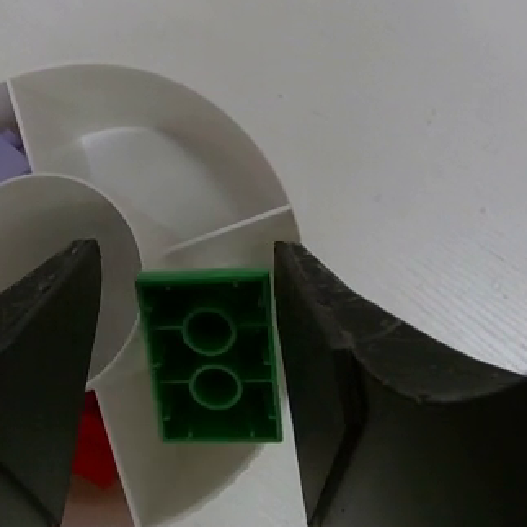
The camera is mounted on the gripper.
**Compared with the red brick near (x=97, y=446), does the divided round cup have more room between it and the photo's bottom edge?**
yes

**Between the red brick near (x=97, y=446) and the green brick near (x=206, y=356), which would max() with key set to pixel x return, the green brick near (x=206, y=356) or the red brick near (x=97, y=446)?**
the green brick

**Which way must the camera pan, right or left, for the divided round cup to leave the frame without ever passing the middle?**
right

**In pixel coordinates, is x of the red brick near (x=97, y=446) minus x of the green brick near (x=206, y=356) positive or negative?**
negative

